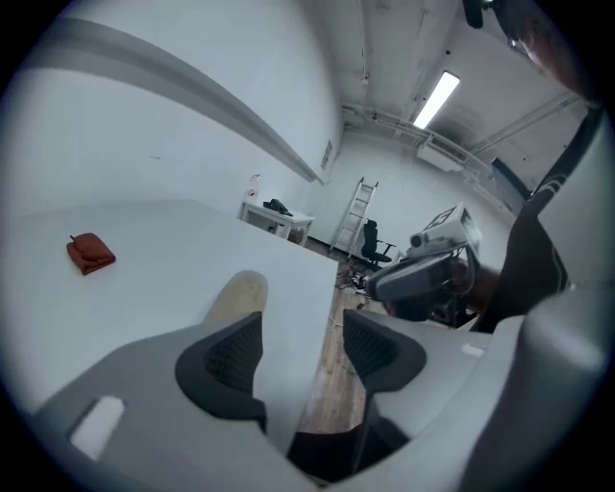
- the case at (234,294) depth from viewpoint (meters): 0.20
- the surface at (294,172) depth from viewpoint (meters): 2.06
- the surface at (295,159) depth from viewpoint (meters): 1.85
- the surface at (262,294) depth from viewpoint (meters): 0.23
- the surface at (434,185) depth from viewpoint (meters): 2.72
